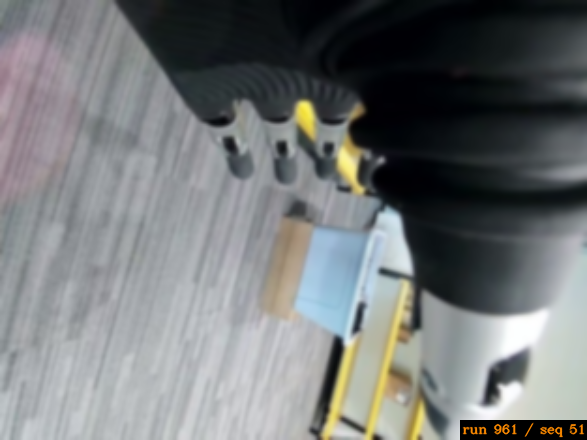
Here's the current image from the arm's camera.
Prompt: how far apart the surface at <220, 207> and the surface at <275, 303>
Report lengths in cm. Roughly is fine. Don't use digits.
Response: forty-eight centimetres

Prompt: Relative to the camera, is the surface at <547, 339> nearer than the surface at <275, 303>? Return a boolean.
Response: false

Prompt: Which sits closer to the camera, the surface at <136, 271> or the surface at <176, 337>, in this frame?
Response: the surface at <136, 271>

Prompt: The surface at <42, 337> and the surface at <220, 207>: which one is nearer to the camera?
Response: the surface at <42, 337>

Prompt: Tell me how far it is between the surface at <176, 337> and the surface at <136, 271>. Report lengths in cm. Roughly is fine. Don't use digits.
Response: twenty-six centimetres

